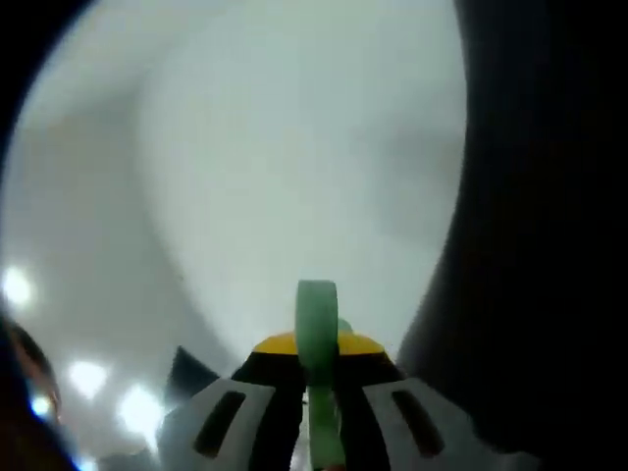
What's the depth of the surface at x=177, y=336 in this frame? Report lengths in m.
1.361m.
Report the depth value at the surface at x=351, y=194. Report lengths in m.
0.508m.
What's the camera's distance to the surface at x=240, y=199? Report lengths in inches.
26.2in.
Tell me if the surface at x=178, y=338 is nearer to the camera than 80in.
Yes.
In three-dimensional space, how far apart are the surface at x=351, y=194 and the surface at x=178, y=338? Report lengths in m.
1.847m.
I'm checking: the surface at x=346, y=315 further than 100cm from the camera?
No.
